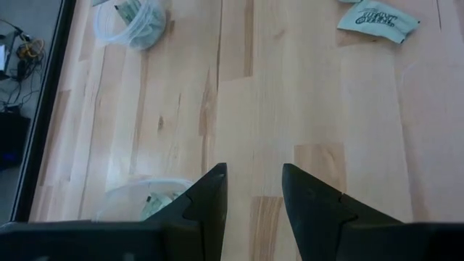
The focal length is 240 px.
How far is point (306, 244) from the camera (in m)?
0.080
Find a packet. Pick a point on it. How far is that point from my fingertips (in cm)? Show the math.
Where the fingertips would meet: pixel (255, 173), depth: about 11.0 cm
Packet: pixel (373, 18), depth: about 20.9 cm
Ahead = object depth - fingertip depth = 20.9 - 11.0 = 9.9 cm
Right of the fingertips: about 11.5 cm
Down from the fingertips: about -12.2 cm
Straight-line distance = sqrt(ahead^2 + right^2 + down^2) = sqrt(9.9^2 + 11.5^2 + (-12.2)^2) = 19.5 cm
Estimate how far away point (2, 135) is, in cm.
203.0
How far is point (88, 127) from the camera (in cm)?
37.2
